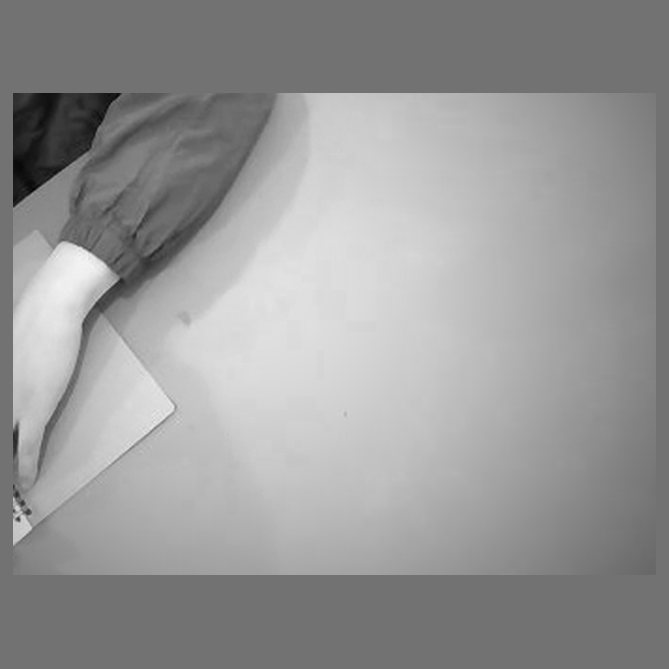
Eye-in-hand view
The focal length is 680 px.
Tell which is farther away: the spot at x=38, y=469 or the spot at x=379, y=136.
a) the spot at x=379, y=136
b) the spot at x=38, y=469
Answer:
a) the spot at x=379, y=136
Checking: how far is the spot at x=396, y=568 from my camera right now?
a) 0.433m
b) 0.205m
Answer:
a) 0.433m
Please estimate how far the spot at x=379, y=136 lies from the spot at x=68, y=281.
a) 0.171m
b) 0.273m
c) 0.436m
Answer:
b) 0.273m
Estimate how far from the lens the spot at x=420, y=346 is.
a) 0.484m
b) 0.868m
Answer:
a) 0.484m
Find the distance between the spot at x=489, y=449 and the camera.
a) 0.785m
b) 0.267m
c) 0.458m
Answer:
c) 0.458m
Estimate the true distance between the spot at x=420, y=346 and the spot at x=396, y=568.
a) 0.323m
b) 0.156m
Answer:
b) 0.156m
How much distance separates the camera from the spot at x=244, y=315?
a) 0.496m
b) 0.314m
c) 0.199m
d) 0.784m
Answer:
a) 0.496m
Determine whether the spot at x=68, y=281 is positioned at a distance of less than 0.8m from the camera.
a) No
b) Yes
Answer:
b) Yes
